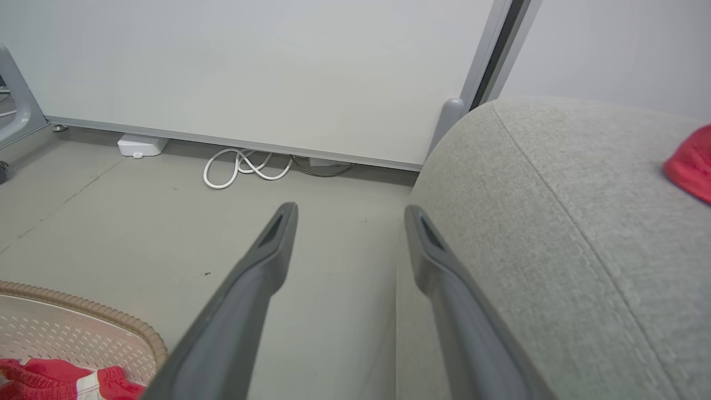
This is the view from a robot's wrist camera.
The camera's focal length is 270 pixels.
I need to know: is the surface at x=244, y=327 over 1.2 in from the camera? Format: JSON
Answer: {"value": true}
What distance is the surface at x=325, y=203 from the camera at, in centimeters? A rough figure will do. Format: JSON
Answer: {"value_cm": 61}
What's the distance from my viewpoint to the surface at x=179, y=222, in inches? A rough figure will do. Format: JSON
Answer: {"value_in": 21}
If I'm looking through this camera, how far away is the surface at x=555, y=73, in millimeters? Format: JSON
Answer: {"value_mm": 483}
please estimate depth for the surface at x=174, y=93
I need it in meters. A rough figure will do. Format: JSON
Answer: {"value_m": 0.56}
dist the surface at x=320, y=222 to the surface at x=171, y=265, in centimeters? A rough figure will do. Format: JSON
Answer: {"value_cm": 27}
